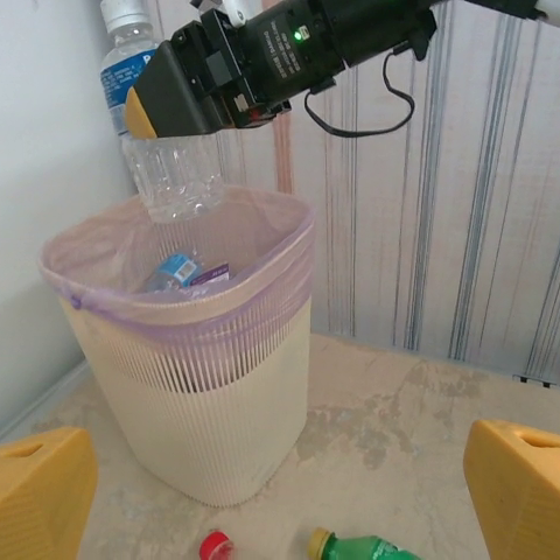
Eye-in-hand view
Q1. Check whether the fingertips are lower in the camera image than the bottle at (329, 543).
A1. Nope

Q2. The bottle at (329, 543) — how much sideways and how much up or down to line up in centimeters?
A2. 5.4 cm right, then 35.2 cm down

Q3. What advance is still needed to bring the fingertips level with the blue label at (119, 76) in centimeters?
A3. 27.8 cm

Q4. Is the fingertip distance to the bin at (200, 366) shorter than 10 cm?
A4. Nope

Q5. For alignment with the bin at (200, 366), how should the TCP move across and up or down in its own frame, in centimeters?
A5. 6.4 cm left, then 17.0 cm down

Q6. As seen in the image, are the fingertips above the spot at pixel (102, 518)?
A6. Yep

